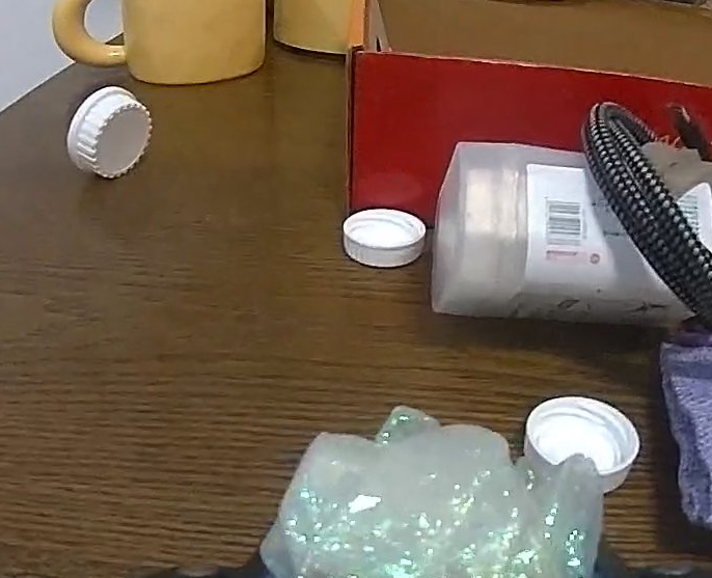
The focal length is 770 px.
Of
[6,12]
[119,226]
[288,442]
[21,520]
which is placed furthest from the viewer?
[6,12]

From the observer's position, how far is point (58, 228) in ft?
1.00

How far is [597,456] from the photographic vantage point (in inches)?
7.26

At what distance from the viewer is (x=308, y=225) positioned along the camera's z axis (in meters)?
0.31

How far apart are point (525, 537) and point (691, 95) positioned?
0.21 metres

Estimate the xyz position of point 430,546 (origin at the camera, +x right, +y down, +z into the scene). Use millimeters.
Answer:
(11, 39, 112)

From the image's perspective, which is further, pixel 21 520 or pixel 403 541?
pixel 21 520

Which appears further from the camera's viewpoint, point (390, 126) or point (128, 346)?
point (390, 126)

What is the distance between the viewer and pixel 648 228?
18.1 centimetres

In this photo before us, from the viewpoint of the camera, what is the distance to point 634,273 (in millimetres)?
198

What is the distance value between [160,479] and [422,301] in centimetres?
11.1

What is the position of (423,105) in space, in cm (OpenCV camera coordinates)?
(2.4, -6.7, 27.5)

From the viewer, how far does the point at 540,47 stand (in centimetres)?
47.7

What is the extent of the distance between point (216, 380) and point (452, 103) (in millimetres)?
131

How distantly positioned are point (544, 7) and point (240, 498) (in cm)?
39.2

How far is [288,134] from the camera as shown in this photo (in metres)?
0.40

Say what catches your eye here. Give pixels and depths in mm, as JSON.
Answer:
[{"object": "bottle", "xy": [546, 243], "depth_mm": 197}]

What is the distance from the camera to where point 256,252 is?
288 millimetres
